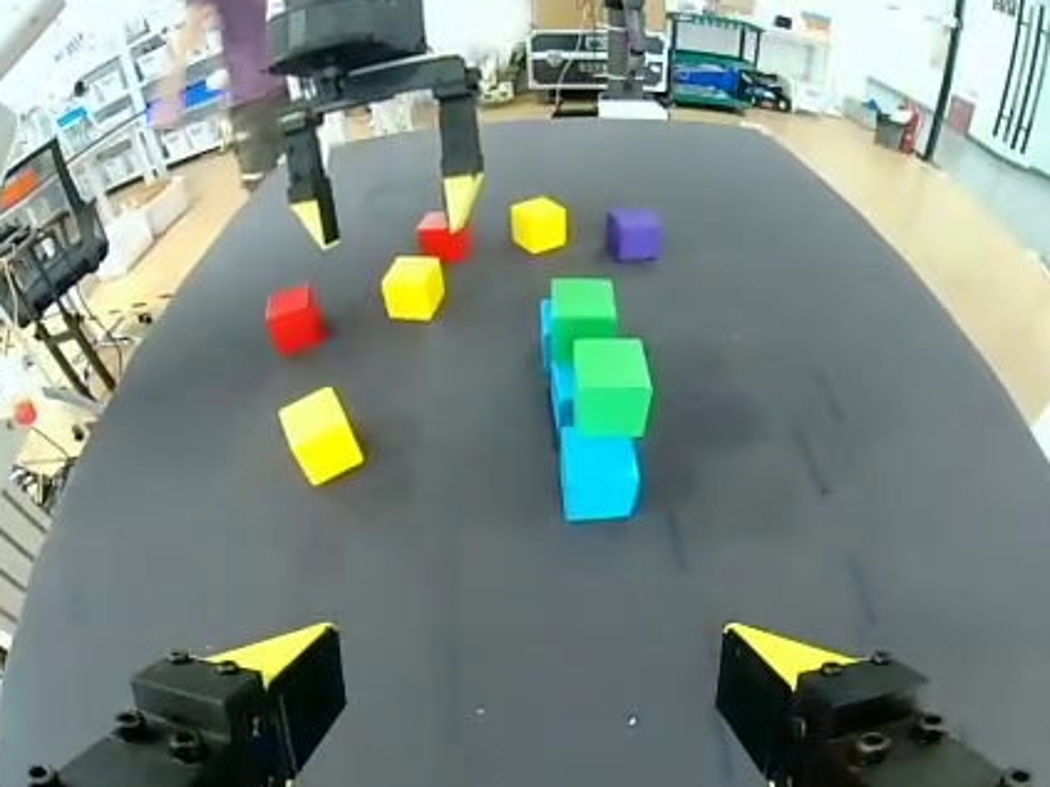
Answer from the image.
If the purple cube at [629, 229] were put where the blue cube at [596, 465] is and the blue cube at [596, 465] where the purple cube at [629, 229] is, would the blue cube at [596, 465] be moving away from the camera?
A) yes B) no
A
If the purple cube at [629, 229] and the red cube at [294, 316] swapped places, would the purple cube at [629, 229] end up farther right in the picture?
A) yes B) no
B
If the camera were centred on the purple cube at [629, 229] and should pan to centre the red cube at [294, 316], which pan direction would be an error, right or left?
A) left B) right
B
